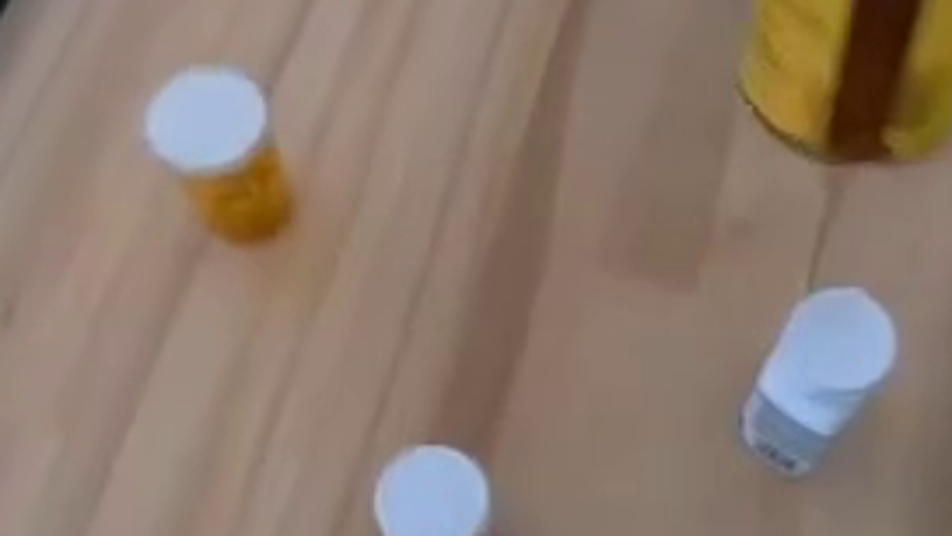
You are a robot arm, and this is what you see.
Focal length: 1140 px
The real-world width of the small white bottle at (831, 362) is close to 0.04m.
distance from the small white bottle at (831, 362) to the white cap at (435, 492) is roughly 0.14m
